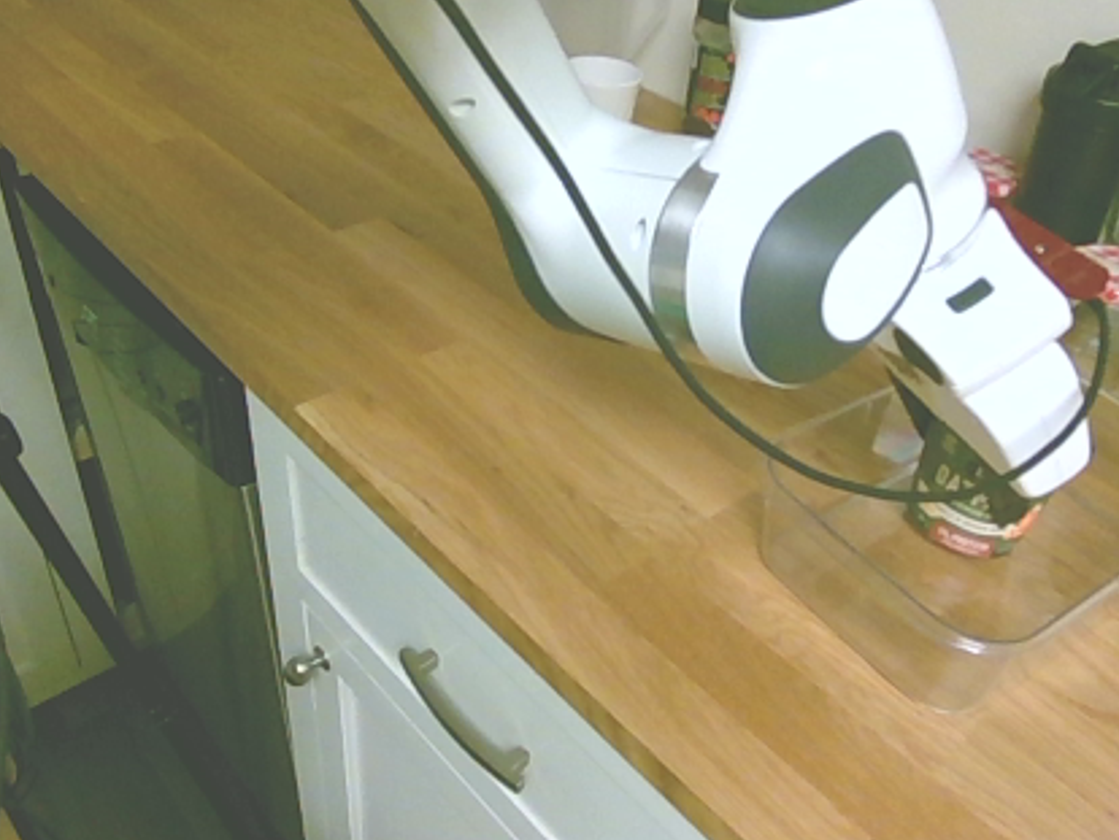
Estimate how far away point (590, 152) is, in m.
0.46
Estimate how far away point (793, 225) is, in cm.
38.5
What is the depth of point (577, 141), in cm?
45.6
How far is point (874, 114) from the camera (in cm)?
40.9
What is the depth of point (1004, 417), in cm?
47.2
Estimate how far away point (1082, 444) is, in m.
0.49
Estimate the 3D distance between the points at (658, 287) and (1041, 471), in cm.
21.1
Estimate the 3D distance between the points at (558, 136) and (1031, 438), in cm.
25.1
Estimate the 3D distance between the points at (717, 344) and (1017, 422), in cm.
15.7
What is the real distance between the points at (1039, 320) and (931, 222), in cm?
7.5
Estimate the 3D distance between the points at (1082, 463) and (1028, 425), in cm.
4.5
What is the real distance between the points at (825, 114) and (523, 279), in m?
0.16
